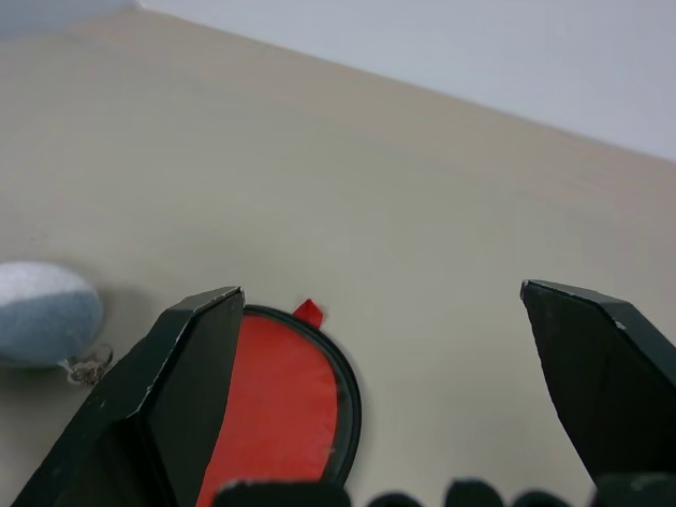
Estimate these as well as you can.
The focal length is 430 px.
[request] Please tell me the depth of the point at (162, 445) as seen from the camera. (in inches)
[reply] 2.4 in.
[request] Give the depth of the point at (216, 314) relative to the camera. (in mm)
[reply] Roughly 84 mm from the viewpoint.
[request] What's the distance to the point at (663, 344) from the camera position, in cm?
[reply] 6.8 cm, roughly.
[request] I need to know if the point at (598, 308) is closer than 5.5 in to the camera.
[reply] yes
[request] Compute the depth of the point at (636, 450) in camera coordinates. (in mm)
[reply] That's 66 mm.
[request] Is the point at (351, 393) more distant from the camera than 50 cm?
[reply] no
